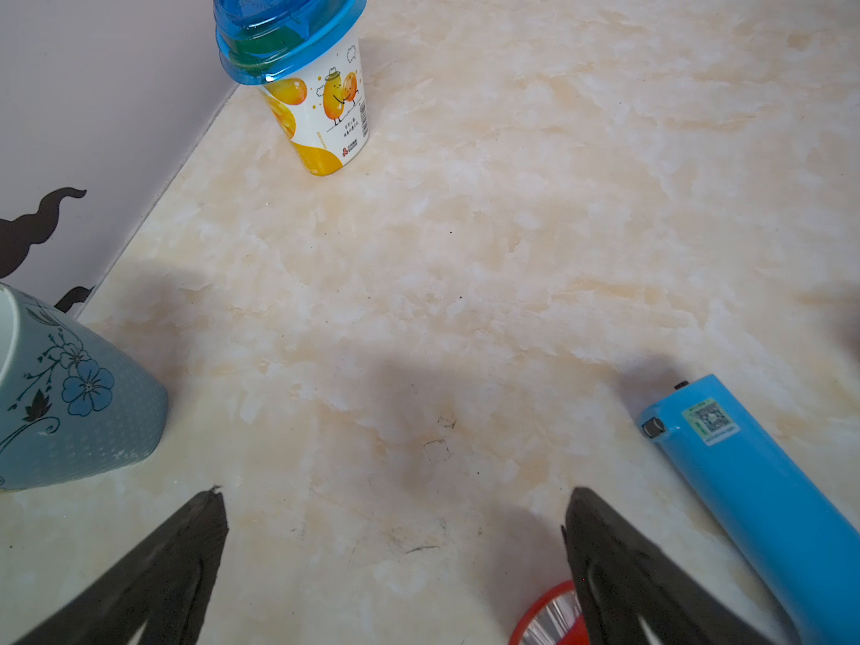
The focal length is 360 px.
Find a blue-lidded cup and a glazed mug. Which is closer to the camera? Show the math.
Blue-lidded cup: pixel (288, 43), depth ≈ 20.5 cm
Glazed mug: pixel (9, 401), depth ≈ 13.7 cm
Depths: 13.7 < 20.5
Closer to the camera: glazed mug
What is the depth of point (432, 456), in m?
0.19
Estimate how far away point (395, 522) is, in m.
0.18
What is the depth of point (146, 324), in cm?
26.3
